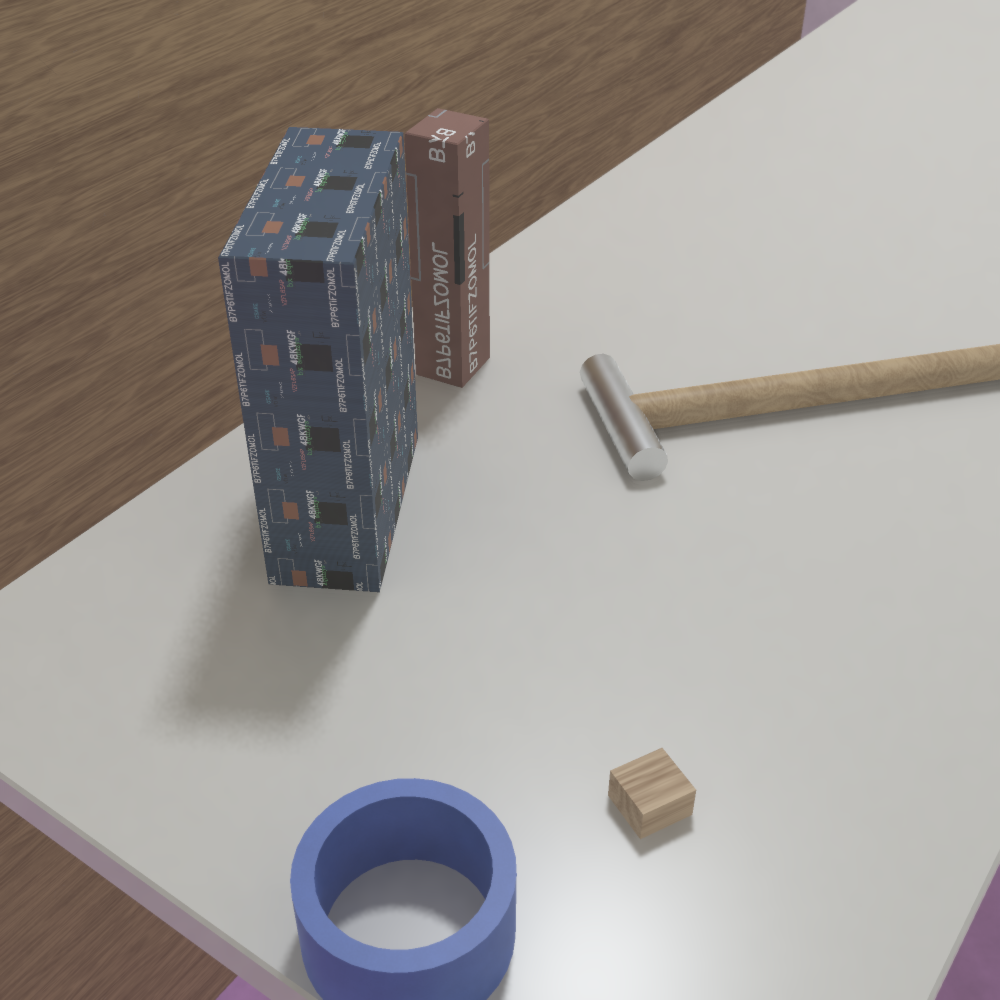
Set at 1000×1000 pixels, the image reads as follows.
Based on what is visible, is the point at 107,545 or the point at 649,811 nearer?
the point at 649,811

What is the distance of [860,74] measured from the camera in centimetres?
135.4

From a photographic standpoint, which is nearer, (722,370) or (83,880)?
(722,370)

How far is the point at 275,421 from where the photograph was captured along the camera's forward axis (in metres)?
0.677

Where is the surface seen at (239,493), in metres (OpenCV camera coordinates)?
(-0.165, -0.004, 0.820)

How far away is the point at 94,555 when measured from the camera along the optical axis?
77.4 cm

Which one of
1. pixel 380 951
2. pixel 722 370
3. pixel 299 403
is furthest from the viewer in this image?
pixel 722 370

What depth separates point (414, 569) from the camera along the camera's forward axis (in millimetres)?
765

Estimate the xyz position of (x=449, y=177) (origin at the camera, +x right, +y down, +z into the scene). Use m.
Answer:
(-0.032, -0.202, 0.810)

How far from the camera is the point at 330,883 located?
58.1 centimetres

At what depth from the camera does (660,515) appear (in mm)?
804

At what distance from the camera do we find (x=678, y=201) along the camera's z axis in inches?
44.51

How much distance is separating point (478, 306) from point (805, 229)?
351 mm

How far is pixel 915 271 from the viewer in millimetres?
1038

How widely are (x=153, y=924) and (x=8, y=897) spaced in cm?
24.8

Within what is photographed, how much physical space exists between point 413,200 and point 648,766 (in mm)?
403

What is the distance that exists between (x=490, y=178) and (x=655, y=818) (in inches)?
36.49
